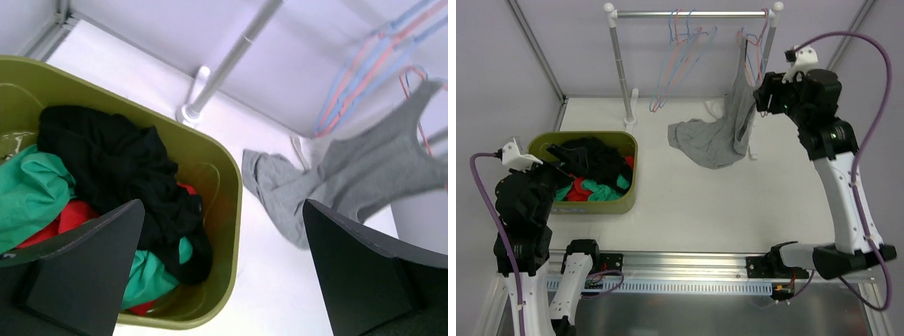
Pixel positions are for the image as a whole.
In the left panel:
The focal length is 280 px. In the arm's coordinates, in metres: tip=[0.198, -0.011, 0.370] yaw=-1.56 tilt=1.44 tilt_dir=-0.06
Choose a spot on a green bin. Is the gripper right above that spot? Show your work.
Green bin: at (227, 210)
Spot straight below the gripper: (113, 287)
Offset right in the image ≈ 0.130 m
Offset up in the image ≈ 0.108 m
Image right, in the arm's axes = (cos(yaw), sin(yaw)) = (cos(-1.56), sin(-1.56)) = (0.011, -1.000)
Image up, in the arm's axes = (-sin(yaw), cos(yaw)) = (1.000, 0.011)
Move = offset right × image right + offset up × image up = 0.130 × (0.011, -1.000) + 0.108 × (1.000, 0.011) = (0.109, -0.129) m
Goal = tip + move = (0.198, -0.011) + (0.109, -0.129) = (0.307, -0.140) m
Length of the move = √(0.109² + (-0.129)²) = 0.169 m
Lined up (within 0.02 m)? 0.169 ≥ 0.02, so no
